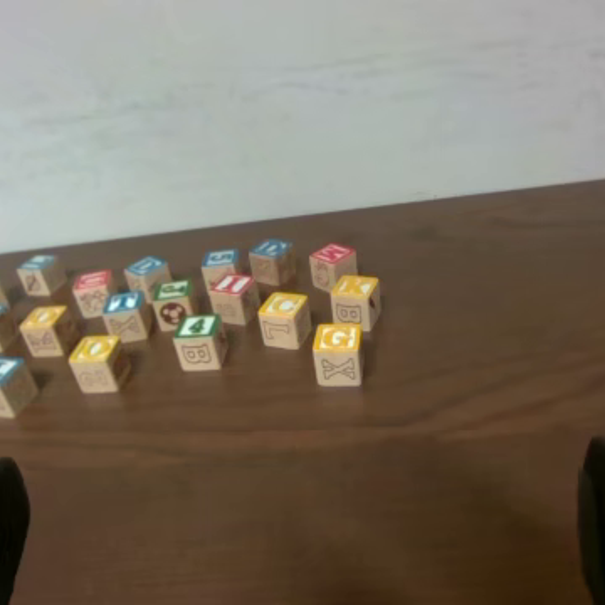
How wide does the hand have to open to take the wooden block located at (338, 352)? Approximately 3.2 centimeters
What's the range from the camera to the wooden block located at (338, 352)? Approximately 35.2 centimeters
